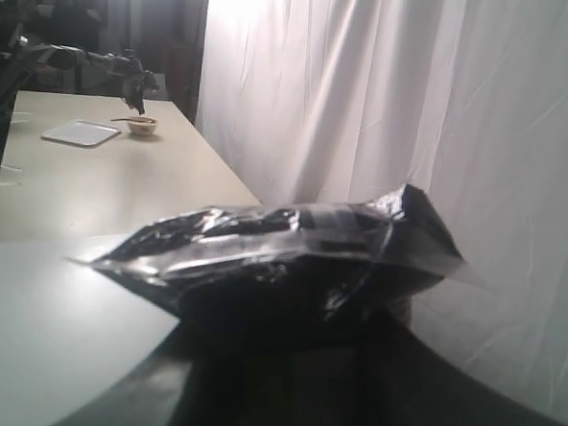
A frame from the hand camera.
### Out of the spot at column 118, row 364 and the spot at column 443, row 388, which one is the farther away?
the spot at column 118, row 364

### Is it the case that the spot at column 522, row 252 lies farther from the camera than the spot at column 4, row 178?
no

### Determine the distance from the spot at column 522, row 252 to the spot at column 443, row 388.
0.712 m

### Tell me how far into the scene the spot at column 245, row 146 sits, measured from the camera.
1.635 m

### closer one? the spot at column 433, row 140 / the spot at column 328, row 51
the spot at column 433, row 140

